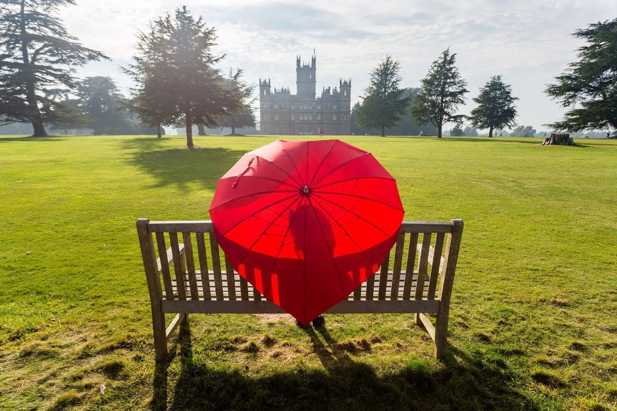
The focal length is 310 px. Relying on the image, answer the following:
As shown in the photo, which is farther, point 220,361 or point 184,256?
point 184,256

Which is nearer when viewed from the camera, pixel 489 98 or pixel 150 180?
pixel 150 180

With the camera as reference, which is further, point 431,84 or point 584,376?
point 431,84

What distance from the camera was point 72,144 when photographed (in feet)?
76.6

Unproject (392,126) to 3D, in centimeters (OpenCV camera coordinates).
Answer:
(1519, -1428, 5653)

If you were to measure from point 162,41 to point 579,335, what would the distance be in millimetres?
26421

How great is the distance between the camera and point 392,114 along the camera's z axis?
178ft

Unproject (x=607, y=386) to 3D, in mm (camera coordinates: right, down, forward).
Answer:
(2550, 1549, 2664)

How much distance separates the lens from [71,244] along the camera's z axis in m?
5.65

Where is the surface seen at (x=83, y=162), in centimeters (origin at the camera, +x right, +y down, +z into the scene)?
(-1082, -209, 1504)

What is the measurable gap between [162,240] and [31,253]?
4.32 meters

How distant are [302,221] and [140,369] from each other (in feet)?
7.27

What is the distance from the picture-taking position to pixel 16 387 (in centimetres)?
261

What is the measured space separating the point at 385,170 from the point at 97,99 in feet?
218

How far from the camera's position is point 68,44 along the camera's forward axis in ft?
105

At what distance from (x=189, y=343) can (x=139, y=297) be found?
1.26m

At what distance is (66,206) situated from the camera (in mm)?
7906

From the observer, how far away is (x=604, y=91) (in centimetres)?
3194

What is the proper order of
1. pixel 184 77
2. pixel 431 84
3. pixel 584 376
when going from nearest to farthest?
1. pixel 584 376
2. pixel 184 77
3. pixel 431 84

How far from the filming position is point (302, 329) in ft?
11.4

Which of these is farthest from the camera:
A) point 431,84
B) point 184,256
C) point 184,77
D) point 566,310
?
point 431,84

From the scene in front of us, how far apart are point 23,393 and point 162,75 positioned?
76.5ft

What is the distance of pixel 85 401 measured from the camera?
2.51 meters
